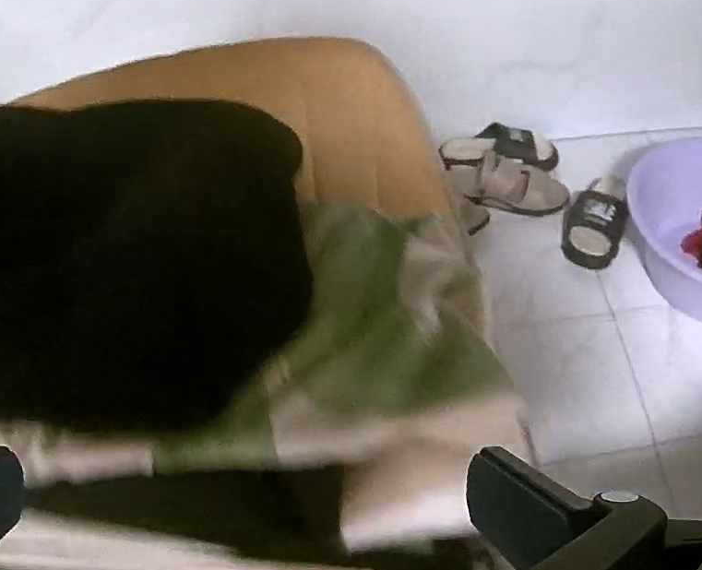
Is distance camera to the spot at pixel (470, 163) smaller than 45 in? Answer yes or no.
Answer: no
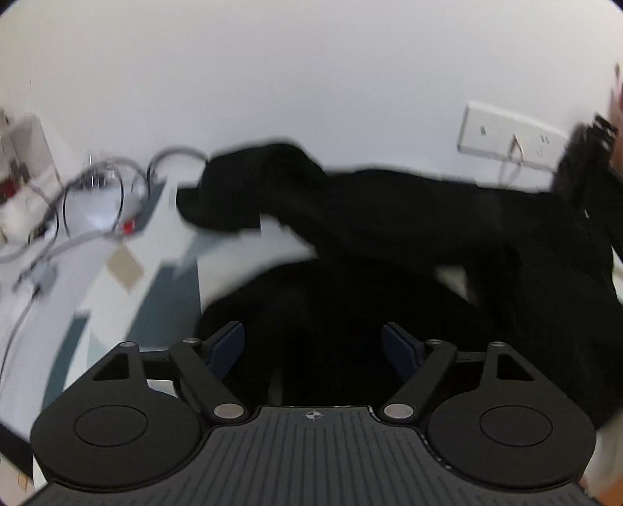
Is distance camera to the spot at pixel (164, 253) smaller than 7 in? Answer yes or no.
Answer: no
